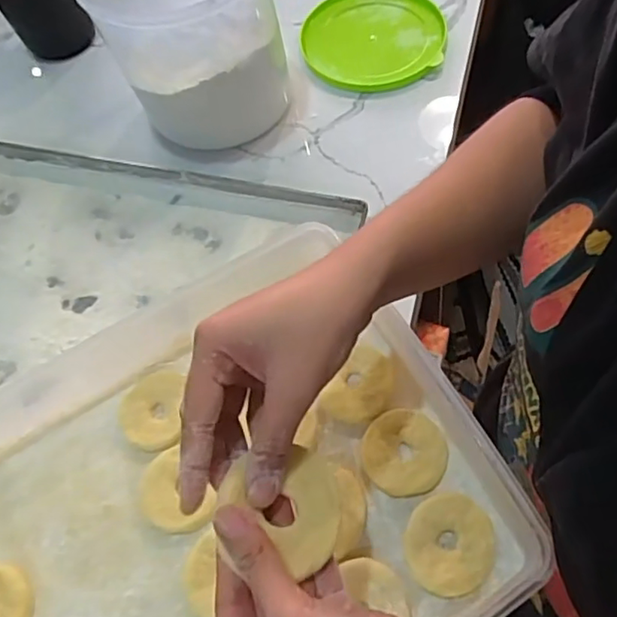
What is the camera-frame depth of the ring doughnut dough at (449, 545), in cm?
38.6
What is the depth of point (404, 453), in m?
0.41
